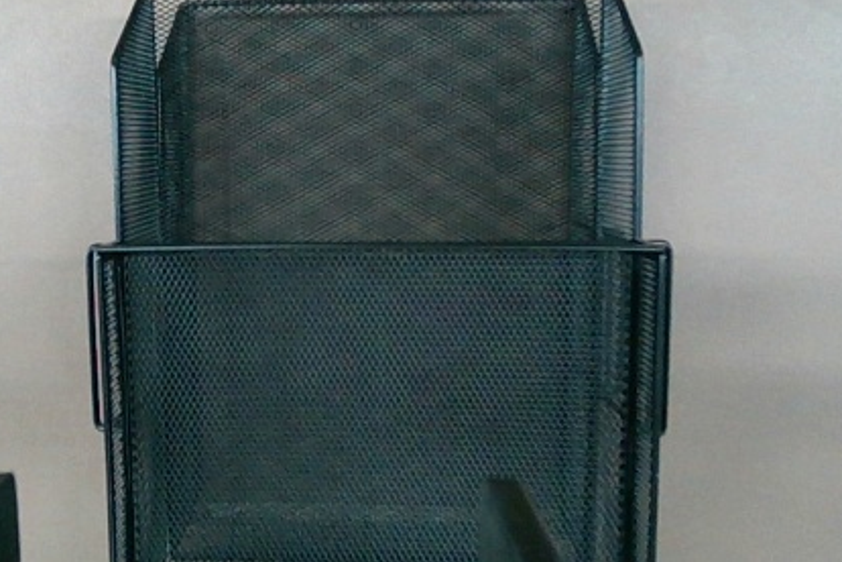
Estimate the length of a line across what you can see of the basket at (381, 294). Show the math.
Actual size ≈ 25.8 cm
Edge pixels: (92, 328), (666, 328)
Apparent size = 666 - 92 = 574 px
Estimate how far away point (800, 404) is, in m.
0.481
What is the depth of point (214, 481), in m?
0.501
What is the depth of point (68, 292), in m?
0.512
